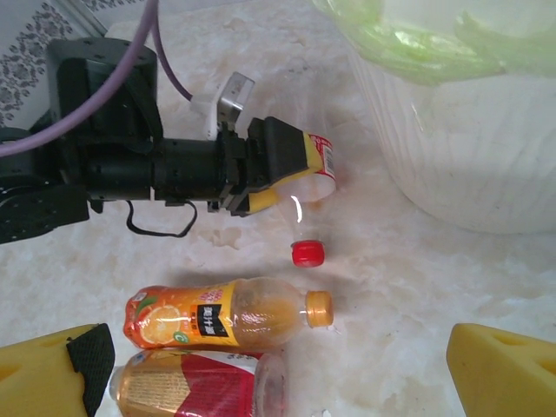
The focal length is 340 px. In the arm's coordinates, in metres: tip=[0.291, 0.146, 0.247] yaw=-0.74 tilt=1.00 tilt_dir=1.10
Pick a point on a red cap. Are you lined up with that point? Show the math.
Red cap: at (308, 252)
Going straight down, the gripper lands at: (386, 377)
Offset right in the picture: about -0.048 m
Offset up in the picture: about 0.101 m
Picture right, in the arm's axes = (cos(yaw), sin(yaw)) = (cos(-0.74), sin(-0.74)) = (0.738, -0.674)
Picture up, in the arm's axes = (-sin(yaw), cos(yaw)) = (0.674, 0.738)
Move = offset right * picture right + offset up * picture up = -0.048 * (0.738, -0.674) + 0.101 * (0.674, 0.738) = (0.033, 0.107) m
New position = tip + move = (0.291, 0.146) + (0.033, 0.107) = (0.324, 0.253) m
Distance to move = sqrt(0.033^2 + 0.107^2) = 0.112 m
Lined up (within 0.02 m)? 0.112 >= 0.02, so no
